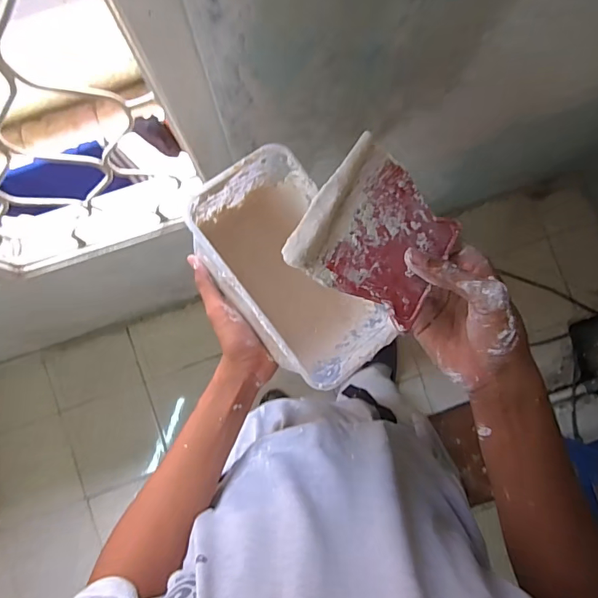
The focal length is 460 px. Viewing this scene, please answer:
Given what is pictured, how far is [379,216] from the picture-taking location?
13.35 inches

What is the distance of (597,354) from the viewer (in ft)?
5.38

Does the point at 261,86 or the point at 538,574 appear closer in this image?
the point at 538,574

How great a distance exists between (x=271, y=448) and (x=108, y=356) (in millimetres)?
1264

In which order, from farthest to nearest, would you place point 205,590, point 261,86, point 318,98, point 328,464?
1. point 318,98
2. point 261,86
3. point 328,464
4. point 205,590

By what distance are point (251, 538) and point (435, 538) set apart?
14.1cm

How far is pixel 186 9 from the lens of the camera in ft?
1.22

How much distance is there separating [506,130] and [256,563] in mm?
1248

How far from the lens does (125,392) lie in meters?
1.57

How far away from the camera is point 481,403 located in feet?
1.21

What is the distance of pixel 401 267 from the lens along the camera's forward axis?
33.6cm

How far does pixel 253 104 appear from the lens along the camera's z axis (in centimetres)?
54.1

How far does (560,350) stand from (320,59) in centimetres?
149.0

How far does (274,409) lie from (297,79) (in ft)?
1.39

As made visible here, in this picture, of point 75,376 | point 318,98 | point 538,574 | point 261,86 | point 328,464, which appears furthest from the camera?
point 75,376

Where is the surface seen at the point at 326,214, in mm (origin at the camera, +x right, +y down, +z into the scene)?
(19, -58, 315)

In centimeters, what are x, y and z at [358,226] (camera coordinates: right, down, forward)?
(4.2, -5.2, 32.9)

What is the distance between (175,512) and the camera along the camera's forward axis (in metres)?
0.45

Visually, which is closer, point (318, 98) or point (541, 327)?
point (318, 98)

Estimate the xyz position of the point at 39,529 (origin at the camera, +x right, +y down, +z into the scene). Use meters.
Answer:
(-0.909, 0.808, 1.610)

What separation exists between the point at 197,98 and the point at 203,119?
0.04 meters

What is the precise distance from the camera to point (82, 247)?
33.59 inches

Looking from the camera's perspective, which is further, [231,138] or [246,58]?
[231,138]
